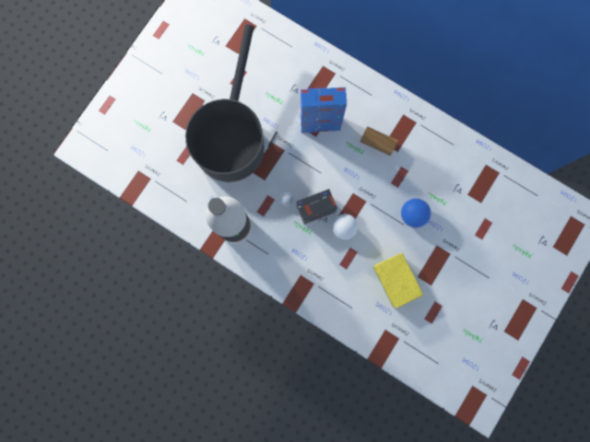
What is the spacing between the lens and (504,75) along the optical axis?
1.567 m

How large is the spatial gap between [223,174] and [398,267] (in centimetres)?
43.3

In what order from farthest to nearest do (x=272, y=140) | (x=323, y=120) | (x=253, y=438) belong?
(x=253, y=438), (x=272, y=140), (x=323, y=120)

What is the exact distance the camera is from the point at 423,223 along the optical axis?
46.81 inches

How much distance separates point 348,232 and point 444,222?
0.233 m

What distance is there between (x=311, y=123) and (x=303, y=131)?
0.176 ft

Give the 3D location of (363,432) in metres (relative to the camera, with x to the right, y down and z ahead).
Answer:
(0.235, 0.724, 1.848)

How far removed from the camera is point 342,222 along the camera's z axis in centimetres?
118.6

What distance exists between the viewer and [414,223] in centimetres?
118.7

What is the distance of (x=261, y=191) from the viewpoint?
1.252 metres

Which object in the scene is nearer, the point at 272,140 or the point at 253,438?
the point at 272,140

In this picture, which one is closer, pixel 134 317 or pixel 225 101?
pixel 225 101

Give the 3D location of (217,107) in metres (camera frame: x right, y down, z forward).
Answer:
(-0.176, -0.257, 1.219)

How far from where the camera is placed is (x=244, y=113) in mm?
1239

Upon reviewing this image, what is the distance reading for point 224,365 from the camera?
1.881 metres

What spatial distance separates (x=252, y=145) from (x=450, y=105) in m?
0.957

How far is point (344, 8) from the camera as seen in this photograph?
5.750 feet
